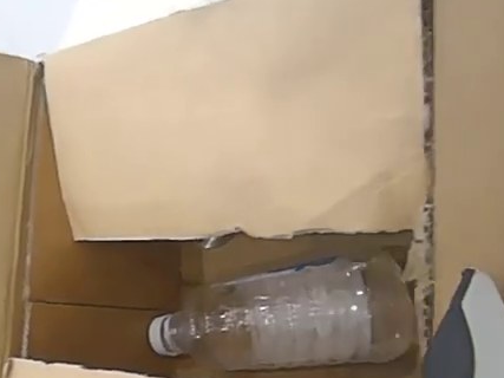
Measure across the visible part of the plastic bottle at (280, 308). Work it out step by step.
Physical size ≈ 6.6 cm
Edge pixels: (278, 270), (284, 370)
Apparent size = sqrt((284 - 278)^2 + (370 - 270)^2) = 100 px
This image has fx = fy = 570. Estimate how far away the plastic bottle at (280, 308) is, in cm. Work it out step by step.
Distance from the camera = focal length * physical size / apparent size = 570 * 6.6 / 100 = 37.6 cm
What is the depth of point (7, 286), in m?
0.341
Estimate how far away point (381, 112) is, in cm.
23.9
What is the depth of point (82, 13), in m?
0.595
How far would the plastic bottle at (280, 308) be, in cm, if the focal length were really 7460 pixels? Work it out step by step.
Distance from the camera = focal length * physical size / apparent size = 7460 * 6.6 / 100 = 492.4 cm
